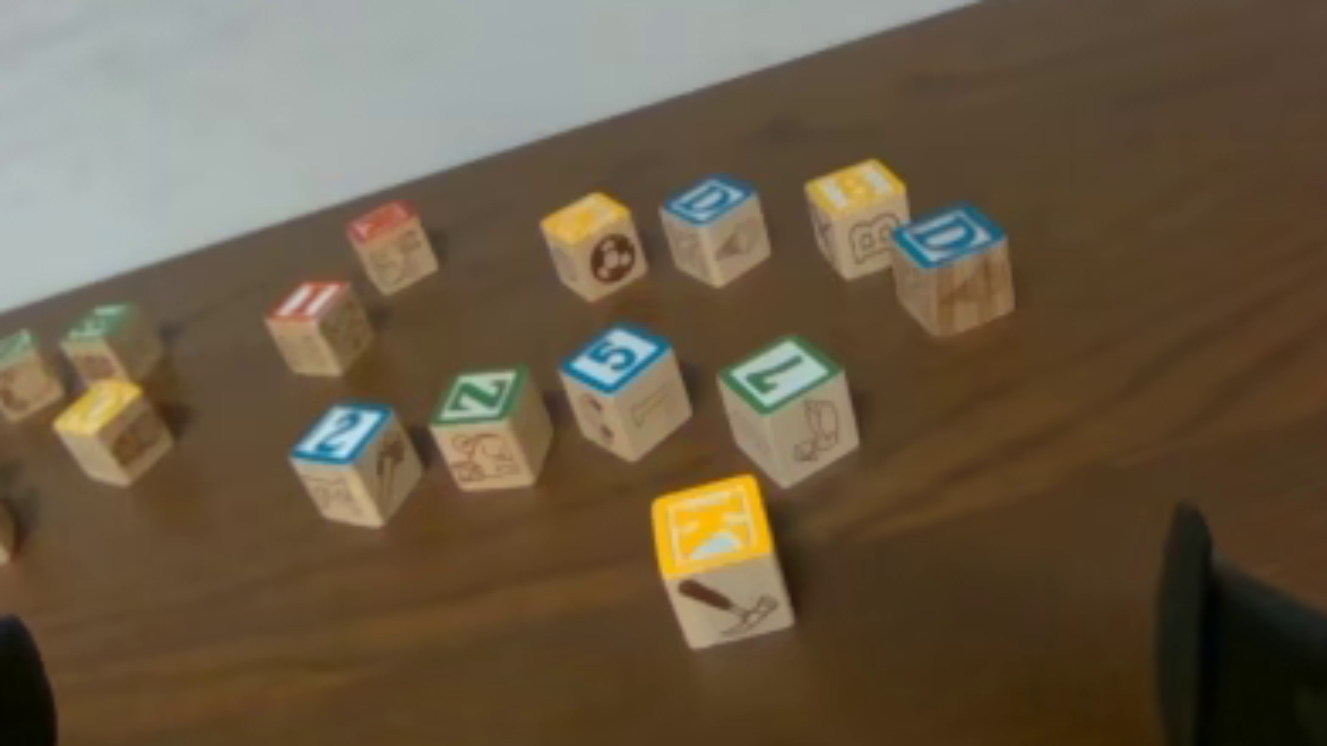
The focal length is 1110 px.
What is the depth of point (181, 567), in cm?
40.0
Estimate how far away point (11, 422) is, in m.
0.54
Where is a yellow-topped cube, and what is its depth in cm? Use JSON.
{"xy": [714, 554], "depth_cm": 28.8}
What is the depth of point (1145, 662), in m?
0.26
